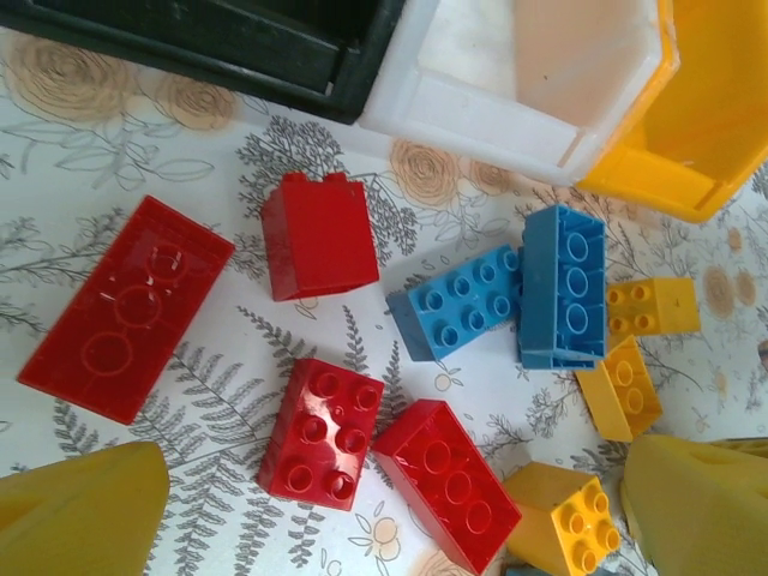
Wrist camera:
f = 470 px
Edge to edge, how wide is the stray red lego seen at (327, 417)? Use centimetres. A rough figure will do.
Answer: About 3 centimetres.
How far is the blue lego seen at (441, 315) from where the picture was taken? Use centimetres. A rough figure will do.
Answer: I'd say 20 centimetres.
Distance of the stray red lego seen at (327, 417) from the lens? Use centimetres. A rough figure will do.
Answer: I'd estimate 17 centimetres.
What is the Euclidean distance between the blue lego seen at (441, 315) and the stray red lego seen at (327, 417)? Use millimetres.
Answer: Best guess: 64 millimetres.
